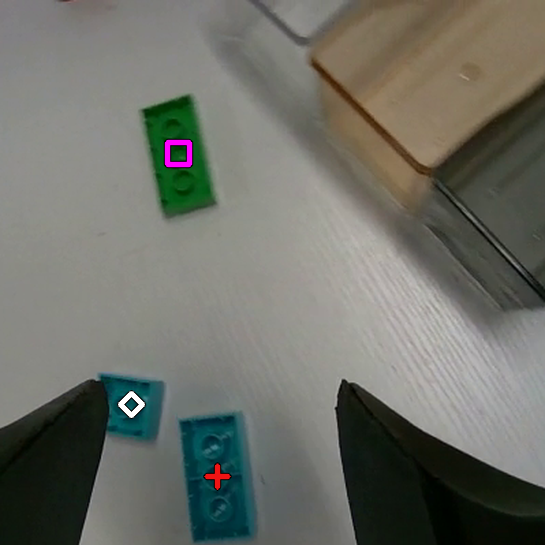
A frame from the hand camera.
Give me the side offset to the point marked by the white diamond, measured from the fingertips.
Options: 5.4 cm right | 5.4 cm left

5.4 cm left

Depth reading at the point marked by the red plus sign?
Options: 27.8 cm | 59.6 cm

27.8 cm

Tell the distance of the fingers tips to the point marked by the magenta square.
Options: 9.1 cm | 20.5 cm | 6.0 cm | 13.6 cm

20.5 cm

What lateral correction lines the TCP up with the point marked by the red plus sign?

0.7 cm left

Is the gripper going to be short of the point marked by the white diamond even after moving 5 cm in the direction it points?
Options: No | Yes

Yes

